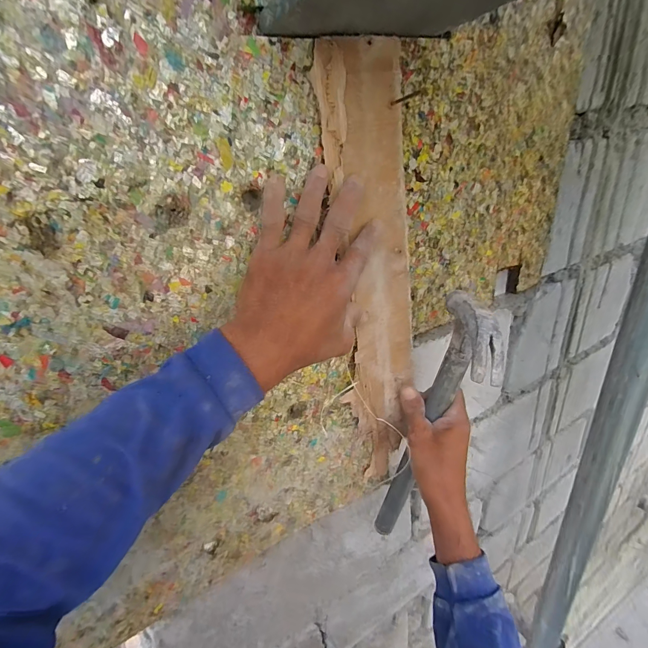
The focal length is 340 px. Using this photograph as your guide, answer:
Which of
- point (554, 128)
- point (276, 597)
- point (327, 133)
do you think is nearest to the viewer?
point (327, 133)

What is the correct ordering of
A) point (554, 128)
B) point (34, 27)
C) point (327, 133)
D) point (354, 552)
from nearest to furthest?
point (34, 27) → point (327, 133) → point (554, 128) → point (354, 552)

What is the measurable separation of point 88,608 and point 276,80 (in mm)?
472

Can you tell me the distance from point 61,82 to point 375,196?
0.234m

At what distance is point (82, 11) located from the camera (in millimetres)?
194

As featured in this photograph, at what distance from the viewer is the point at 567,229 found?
55.4 centimetres

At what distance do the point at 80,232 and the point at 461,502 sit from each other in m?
0.398

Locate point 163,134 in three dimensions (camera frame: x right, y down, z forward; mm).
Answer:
(-109, -128, 230)

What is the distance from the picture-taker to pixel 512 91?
1.218 ft

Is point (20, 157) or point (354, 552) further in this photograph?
point (354, 552)

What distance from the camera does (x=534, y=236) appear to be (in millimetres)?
486

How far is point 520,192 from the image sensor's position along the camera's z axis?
436 mm

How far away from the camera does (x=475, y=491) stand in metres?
0.721

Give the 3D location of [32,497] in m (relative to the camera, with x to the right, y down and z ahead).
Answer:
(-0.163, 0.097, 0.190)

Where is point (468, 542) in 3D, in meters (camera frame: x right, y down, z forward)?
(0.137, 0.207, 0.321)

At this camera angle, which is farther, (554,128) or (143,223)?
(554,128)

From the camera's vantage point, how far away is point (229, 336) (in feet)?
0.792

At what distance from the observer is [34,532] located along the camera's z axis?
0.186m

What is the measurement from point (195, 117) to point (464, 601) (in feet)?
1.471

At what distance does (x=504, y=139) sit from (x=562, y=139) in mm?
118

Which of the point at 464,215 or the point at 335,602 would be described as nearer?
the point at 464,215

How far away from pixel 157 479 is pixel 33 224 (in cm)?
17.4

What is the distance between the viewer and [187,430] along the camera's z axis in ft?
0.720
